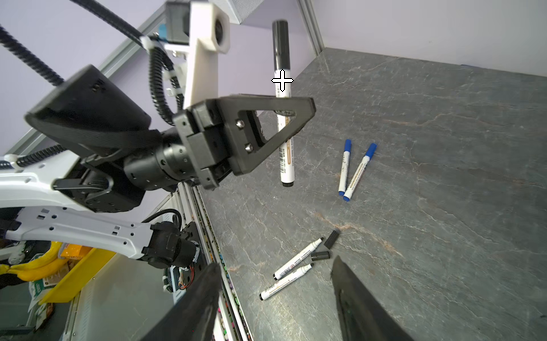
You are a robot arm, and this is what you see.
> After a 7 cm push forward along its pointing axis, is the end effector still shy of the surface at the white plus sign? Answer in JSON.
{"estimate": true}
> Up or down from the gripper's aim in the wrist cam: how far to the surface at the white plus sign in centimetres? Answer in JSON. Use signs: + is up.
{"up_cm": 7}
